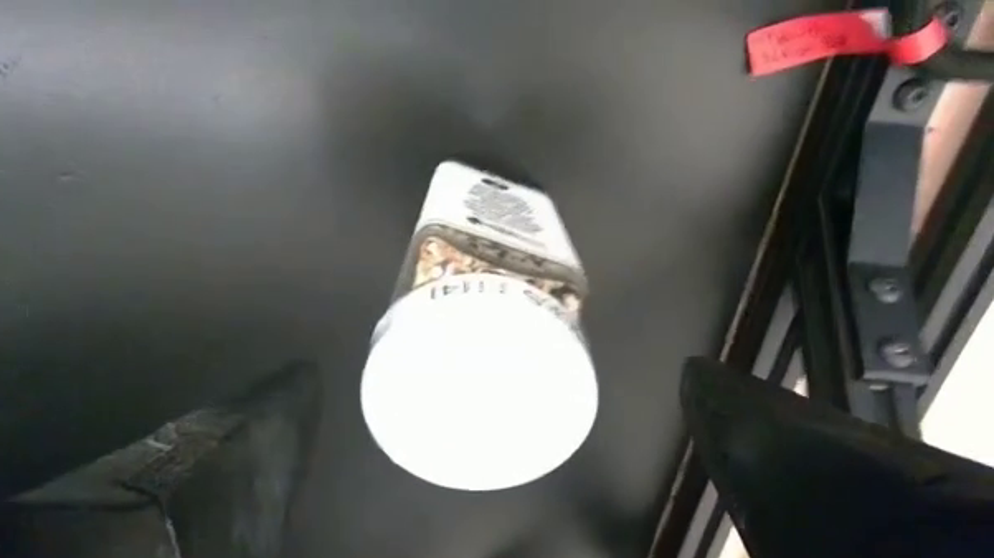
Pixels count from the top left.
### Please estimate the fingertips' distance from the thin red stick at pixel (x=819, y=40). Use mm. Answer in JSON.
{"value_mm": 147}

